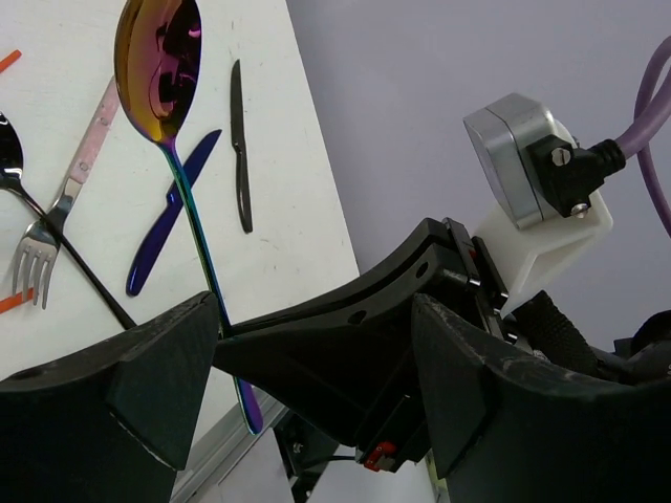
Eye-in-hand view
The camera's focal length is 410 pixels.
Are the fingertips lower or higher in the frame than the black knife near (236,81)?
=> Lower.
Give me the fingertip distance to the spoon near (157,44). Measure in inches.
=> 4.1 inches.
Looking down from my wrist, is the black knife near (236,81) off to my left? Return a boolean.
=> True
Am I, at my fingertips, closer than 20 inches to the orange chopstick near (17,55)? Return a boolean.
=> True
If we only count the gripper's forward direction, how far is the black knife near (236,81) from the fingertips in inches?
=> 15.6 inches.
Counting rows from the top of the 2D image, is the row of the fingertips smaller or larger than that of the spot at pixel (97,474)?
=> Smaller.
